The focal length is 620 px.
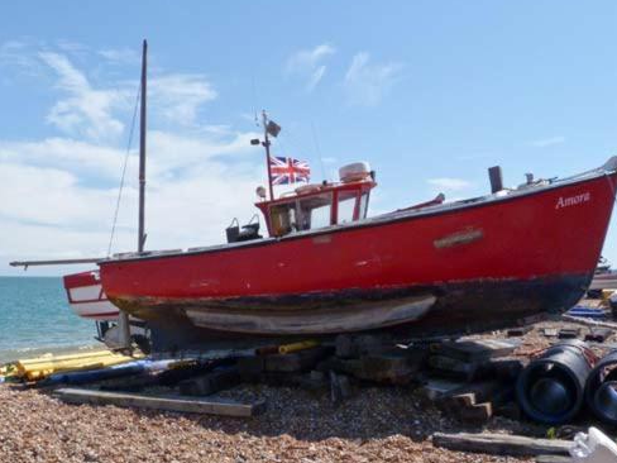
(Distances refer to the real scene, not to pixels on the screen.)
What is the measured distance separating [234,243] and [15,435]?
3694mm

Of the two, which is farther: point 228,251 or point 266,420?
point 228,251

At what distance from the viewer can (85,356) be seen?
12036 millimetres

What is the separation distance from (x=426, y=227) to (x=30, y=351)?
19.9m

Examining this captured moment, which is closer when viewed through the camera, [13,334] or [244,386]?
[244,386]

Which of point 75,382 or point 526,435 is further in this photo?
point 75,382

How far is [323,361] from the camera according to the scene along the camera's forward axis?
8.09 metres

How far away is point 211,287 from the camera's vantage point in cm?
897

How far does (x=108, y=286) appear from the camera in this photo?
10583mm

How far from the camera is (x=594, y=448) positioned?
2.42 meters

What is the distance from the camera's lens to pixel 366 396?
7.11m

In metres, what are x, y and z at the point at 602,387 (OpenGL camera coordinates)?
(2.99, -1.59, -6.23)

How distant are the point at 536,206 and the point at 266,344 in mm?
4260

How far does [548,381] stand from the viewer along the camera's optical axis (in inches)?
259

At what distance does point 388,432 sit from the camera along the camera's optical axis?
6.20m

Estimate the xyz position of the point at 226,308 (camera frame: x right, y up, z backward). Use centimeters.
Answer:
(-120, -112, -909)

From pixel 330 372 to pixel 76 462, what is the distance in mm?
3270

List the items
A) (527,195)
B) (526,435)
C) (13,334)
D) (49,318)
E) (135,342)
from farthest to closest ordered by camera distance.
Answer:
1. (49,318)
2. (13,334)
3. (135,342)
4. (527,195)
5. (526,435)

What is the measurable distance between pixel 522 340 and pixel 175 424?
7.46 m

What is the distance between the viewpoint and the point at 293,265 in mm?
8220

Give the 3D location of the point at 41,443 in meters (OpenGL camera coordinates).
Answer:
(-2.53, -2.01, -5.85)

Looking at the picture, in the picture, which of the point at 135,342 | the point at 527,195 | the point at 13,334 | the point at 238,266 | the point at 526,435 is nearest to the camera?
the point at 526,435

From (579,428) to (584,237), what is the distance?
2.37 metres
